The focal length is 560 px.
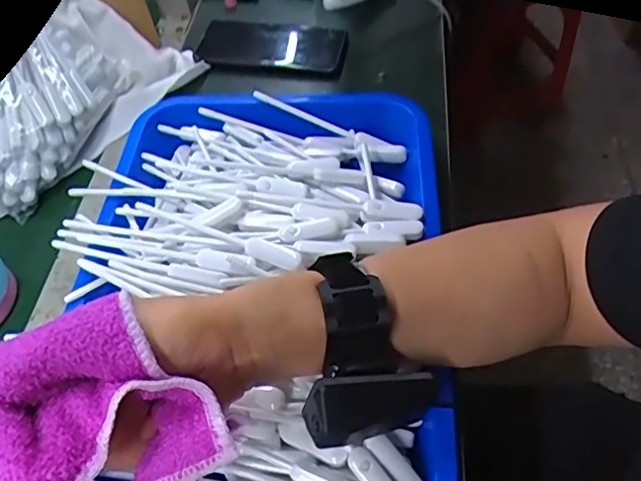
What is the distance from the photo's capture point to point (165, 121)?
20.27 inches

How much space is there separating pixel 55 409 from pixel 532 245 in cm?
27.8

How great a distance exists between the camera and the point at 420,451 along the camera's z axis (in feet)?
1.116

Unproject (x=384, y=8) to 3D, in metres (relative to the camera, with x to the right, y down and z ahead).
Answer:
(0.074, -0.269, 0.647)

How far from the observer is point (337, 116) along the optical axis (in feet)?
1.653

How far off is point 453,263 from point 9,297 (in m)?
0.357

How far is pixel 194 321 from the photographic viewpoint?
0.266m

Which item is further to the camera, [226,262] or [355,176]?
[355,176]

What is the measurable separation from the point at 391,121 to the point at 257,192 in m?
0.141

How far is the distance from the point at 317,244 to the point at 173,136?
0.672 feet

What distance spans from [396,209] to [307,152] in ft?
0.367

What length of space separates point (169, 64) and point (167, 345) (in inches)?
16.39

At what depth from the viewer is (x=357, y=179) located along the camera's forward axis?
454 mm

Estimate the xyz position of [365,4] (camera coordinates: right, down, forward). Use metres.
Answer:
(0.051, -0.267, 0.633)

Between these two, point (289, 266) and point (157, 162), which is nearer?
point (289, 266)

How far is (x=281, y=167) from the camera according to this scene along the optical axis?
1.521 feet

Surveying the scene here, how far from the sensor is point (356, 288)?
0.988ft

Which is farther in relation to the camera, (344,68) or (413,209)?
(344,68)

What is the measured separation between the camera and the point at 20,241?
0.509 m

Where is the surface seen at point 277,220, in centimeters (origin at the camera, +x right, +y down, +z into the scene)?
(-3.3, -1.5, 42.5)

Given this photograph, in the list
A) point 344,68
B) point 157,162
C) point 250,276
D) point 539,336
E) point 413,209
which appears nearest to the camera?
point 539,336

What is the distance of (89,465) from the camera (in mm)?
240

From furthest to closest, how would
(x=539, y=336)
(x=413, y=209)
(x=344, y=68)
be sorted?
(x=344, y=68)
(x=413, y=209)
(x=539, y=336)
